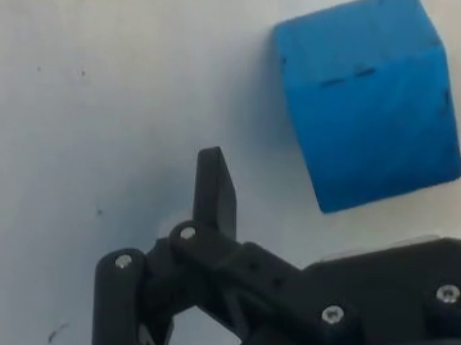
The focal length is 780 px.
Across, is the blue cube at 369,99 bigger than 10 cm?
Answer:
No
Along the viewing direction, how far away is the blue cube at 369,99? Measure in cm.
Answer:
23.8 cm
